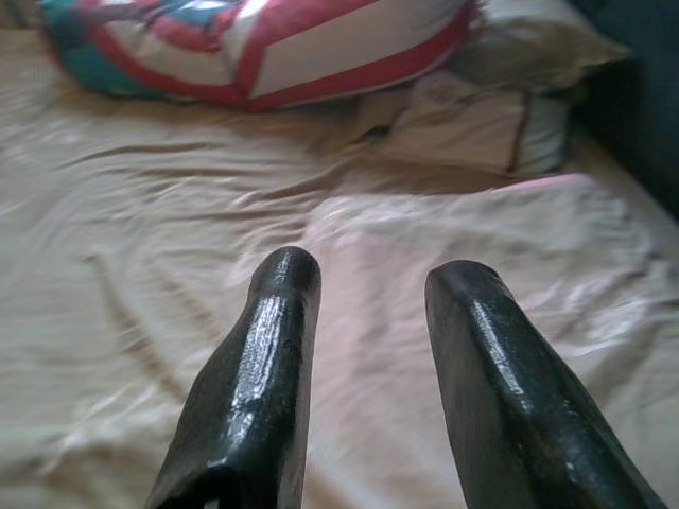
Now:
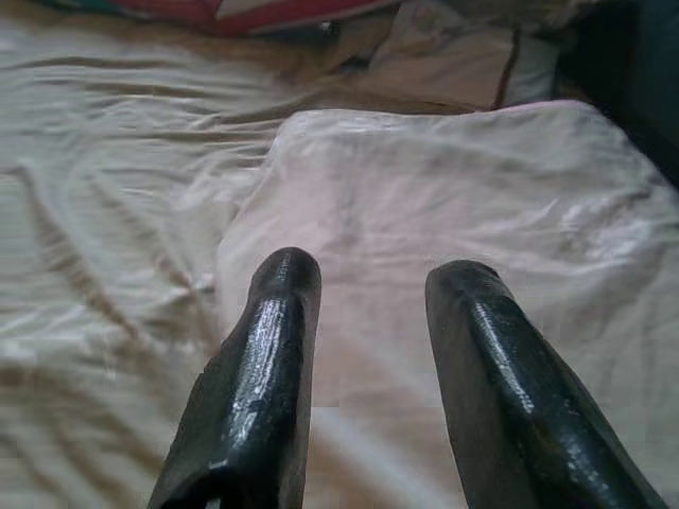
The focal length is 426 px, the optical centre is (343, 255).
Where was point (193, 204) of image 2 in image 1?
[240, 282]
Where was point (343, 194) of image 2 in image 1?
[372, 284]
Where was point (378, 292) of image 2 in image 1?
[405, 379]
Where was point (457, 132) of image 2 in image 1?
[471, 212]
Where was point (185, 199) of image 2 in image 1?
[233, 277]
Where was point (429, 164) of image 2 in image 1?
[446, 248]
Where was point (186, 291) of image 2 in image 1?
hidden
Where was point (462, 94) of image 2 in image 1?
[477, 156]
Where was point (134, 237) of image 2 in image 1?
[192, 318]
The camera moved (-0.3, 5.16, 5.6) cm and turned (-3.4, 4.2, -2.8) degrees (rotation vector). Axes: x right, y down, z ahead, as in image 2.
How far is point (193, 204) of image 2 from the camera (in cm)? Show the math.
Match in image 1: (240, 282)
Lens distortion: small
Without the rotation = (240, 282) rotated by (3.4, -4.2, 2.8) degrees = (206, 251)
Shift in y = 251 - 204 = 47 px
Pixels from centre = 251 - 255 = -4 px
Depth = (focal length * move down - pixels from centre * move ahead) / shift = (426 * 5.16 - (-4) * 5.6) / 47 = (2198.16 - (-22.4)) / 47 = 2220.56 / 47 = 47.2 cm
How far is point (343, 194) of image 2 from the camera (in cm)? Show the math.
Match in image 1: (372, 284)
Lens distortion: small
Without the rotation = (372, 284) rotated by (3.4, -4.2, 2.8) degrees = (340, 259)
Shift in y = 259 - 194 = 65 px
Pixels from centre = 259 - 255 = 4 px
Depth = (focal length * move down - pixels from centre * move ahead) / shift = (426 * 5.16 - 4 * 5.6) / 65 = (2198.16 - 22.4) / 65 = 2175.76 / 65 = 33.5 cm
